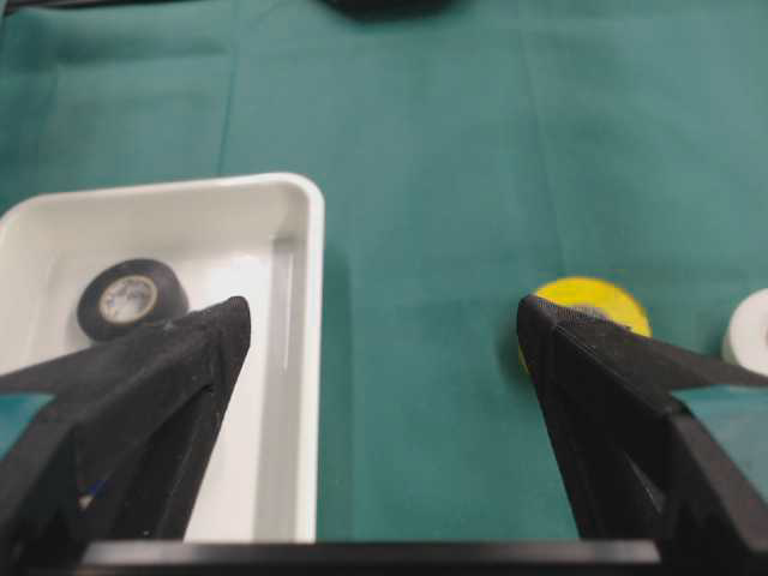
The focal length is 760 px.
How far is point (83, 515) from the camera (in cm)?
9.4
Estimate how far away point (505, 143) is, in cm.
56.4
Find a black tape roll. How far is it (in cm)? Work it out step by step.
Position in the image: (137, 293)
Endpoints: (77, 314), (177, 280)
Span in the image = √((177 − 77)² + (314 − 280)²) = 106 px
True span ≈ 6.7 cm
Distance from the camera = focal length × true span ÷ span in the image = 760 × 6.7 ÷ 106 = 48.0 cm
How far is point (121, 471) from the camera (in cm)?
13.0
